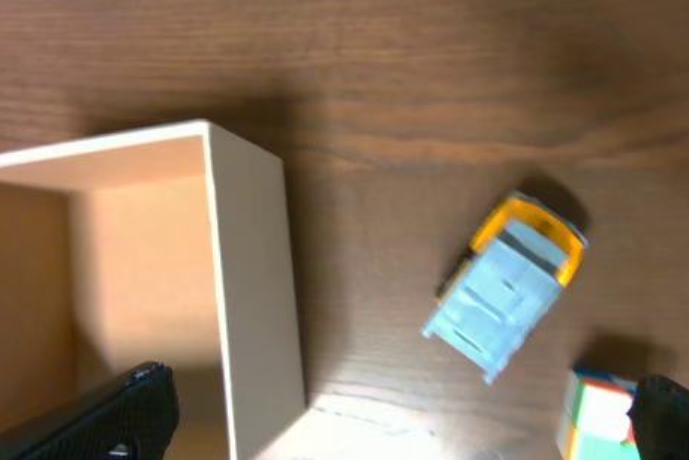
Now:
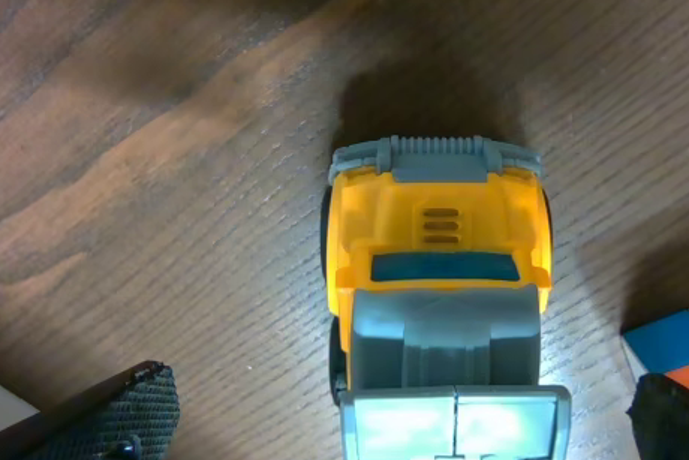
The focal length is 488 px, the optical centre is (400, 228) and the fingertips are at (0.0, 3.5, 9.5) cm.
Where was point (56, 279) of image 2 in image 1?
[354, 168]
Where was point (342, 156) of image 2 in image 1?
[519, 193]
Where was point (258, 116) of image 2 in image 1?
[488, 165]
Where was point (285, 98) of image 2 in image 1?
[504, 166]
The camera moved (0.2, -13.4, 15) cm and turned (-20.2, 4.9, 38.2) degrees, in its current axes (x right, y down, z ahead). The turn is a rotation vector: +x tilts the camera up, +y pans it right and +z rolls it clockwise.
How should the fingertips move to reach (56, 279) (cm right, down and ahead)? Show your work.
In image 1: (354, 168)
Lens distortion: small
With the camera's turn undone = (354, 168) rotated by (20.2, -4.9, -38.2) degrees = (217, 52)
Parallax in y = 52 - 279 = -227 px
Pixels from centre = 52 - 228 = -176 px
Depth = (focal length · move down - pixels from centre · move ahead) / parallax = (488 · (-13.4) - (-176) · 15) / (-227) = (-6539.2 - (-2640)) / (-227) = -3899.2 / (-227) = 17.2 cm
Right of the camera ≈ -12.3 cm
Down from the camera ≈ 1.8 cm
Offset = (right, down, depth) - fingertips = (-12.3, 1.8, 17.2) - (0.0, 3.5, 9.5) = (-12.3, -1.7, 7.7) cm
Between the fingers? no
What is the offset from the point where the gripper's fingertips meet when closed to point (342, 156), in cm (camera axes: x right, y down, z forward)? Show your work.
In image 1: (519, 193)
Lens distortion: small
With the camera's turn undone = (519, 193) rotated by (20.2, -4.9, -38.2) degrees = (378, -40)
Parallax in y = -40 - 156 = -196 px
Pixels from centre = -40 - 228 = -268 px
Depth = (focal length · move down - pixels from centre · move ahead) / parallax = (488 · (-13.4) - (-268) · 15) / (-196) = (-6539.2 - (-4020)) / (-196) = -2519.2 / (-196) = 12.9 cm
Right of the camera = (x - centre x) · depth / focal length = (342 - 400) · 12.9 / 488 = -1.5 cm
Down from the camera = (y - centre y) · depth / focal length = (156 - 228) · 12.9 / 488 = -1.9 cm
Offset = (right, down, depth) - fingertips = (-1.5, -1.9, 12.9) - (0.0, 3.5, 9.5) = (-1.5, -5.4, 3.4) cm
Between the fingers? no
